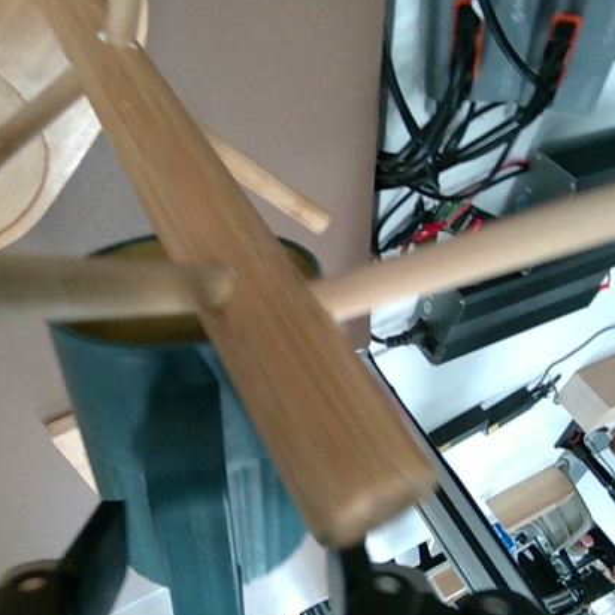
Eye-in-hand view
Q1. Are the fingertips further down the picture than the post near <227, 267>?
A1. Yes.

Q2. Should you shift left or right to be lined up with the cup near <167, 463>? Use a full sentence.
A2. Relative to my fingers, the cup near <167, 463> is on my left.

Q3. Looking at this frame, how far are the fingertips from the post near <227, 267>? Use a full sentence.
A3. The gap between the jaw tips and the post near <227, 267> is about 88 mm.

